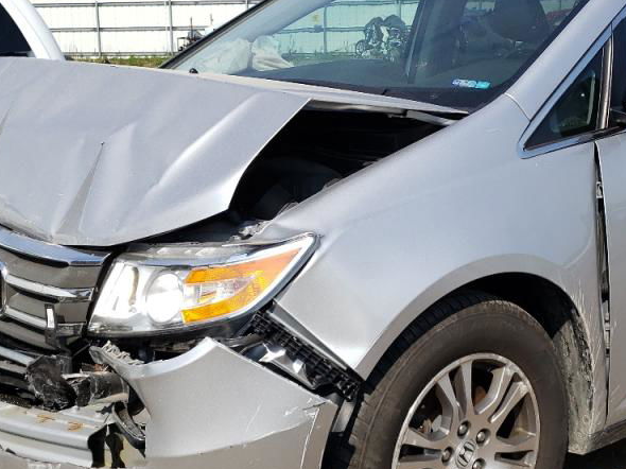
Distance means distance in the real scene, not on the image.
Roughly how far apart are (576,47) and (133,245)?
4.44 ft

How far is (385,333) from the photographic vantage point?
99.0 inches

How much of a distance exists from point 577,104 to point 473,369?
806 millimetres

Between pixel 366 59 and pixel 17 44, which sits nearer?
pixel 366 59

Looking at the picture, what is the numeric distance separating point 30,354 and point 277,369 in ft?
2.36

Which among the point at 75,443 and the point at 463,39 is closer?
the point at 75,443

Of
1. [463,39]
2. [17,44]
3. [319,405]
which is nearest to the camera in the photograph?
[319,405]

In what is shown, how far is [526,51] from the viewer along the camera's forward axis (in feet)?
10.2

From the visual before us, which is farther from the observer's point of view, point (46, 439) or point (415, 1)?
point (415, 1)

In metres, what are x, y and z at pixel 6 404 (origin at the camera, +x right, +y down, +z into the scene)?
(-0.71, 0.40, 2.66)

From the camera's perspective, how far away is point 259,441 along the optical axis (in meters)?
2.40

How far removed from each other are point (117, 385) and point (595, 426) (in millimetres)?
1377

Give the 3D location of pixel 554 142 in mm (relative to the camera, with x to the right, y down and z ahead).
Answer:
(651, -248, 2935)

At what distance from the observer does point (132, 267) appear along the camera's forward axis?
2543 millimetres

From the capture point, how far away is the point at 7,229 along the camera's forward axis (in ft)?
9.48

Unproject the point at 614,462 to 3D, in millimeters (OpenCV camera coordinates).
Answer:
(1048, 792, 3748)

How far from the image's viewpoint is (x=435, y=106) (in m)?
2.94

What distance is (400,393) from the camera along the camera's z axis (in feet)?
8.44

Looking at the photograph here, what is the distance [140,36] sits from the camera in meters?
29.6

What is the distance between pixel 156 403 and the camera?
2385mm

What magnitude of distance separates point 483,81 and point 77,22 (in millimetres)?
28556

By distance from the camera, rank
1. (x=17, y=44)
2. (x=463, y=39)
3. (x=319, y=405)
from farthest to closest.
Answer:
(x=17, y=44), (x=463, y=39), (x=319, y=405)

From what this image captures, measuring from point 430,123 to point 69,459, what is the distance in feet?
3.97
